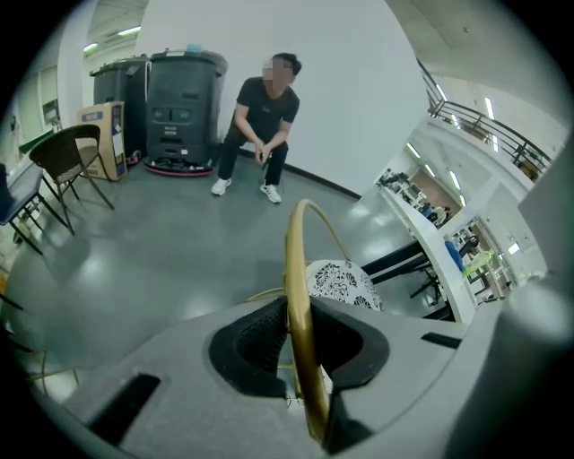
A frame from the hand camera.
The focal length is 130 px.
> how far away is the spot at pixel (x=288, y=192) from the camera in this shot
Seen from the camera, the spot at pixel (x=288, y=192) lies at a depth of 156.2 cm.
> Relative to the camera, is the floor at (x=169, y=259) farther off than the spot at pixel (x=204, y=164)? Yes or no?
No.
> Is the camera more than 80 cm away from the spot at pixel (x=323, y=257)? Yes or no?
Yes.
